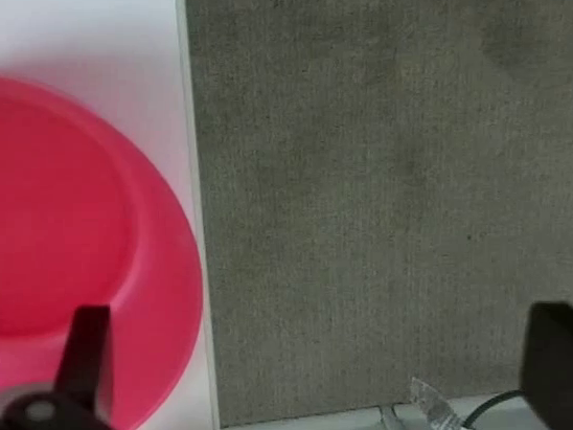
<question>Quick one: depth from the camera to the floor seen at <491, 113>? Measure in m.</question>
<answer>1.059 meters</answer>
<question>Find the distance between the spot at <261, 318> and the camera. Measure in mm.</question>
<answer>1130 millimeters</answer>
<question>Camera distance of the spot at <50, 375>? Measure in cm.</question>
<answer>23.8 centimeters</answer>
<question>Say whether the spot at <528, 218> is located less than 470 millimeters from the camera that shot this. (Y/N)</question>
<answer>N</answer>
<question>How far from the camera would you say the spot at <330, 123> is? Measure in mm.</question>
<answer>1023 millimeters</answer>
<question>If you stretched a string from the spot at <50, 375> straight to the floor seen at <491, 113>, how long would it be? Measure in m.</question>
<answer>0.907 meters</answer>
